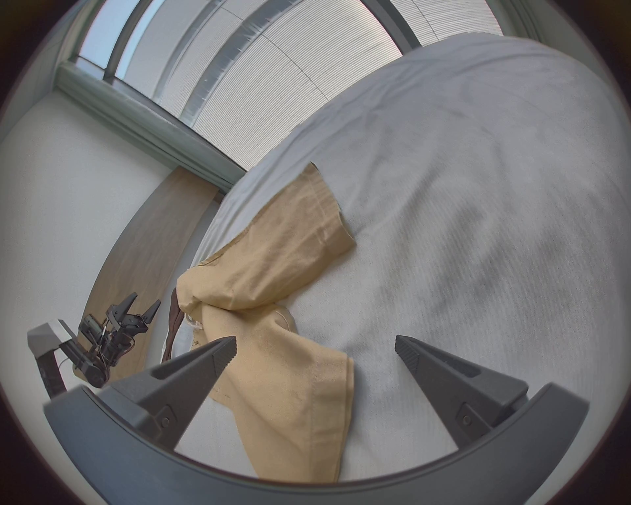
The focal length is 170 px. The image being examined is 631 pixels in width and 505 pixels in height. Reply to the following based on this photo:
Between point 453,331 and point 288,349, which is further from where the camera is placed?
point 288,349

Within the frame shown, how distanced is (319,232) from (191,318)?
0.338 metres

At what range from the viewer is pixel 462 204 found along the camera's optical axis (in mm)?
99

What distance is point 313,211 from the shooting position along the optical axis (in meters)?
0.223

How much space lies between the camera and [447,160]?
4.80 inches

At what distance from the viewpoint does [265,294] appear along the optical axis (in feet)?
0.617

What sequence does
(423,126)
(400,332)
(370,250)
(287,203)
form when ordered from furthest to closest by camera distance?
(287,203) → (423,126) → (370,250) → (400,332)

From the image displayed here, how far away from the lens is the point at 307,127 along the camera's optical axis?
0.588 metres

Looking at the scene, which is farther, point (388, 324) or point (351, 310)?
point (351, 310)

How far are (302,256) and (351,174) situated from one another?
132 mm

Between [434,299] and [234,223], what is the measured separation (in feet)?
1.929

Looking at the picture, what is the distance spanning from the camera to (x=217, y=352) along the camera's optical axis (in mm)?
69

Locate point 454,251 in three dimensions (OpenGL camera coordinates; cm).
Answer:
(9.3, 0.1, -9.3)

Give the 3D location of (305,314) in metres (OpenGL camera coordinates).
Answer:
(-0.009, -0.061, -0.161)

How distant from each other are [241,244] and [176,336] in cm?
33.5

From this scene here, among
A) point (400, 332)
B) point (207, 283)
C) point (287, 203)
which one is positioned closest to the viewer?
point (400, 332)

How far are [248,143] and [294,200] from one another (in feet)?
3.676

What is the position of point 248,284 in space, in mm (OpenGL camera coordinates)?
(-82, -40, -201)

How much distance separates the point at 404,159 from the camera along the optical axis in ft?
0.527

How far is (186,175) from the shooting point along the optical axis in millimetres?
1044

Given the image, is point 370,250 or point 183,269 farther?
point 183,269

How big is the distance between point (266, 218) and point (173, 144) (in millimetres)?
1215

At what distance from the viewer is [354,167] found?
0.220 metres
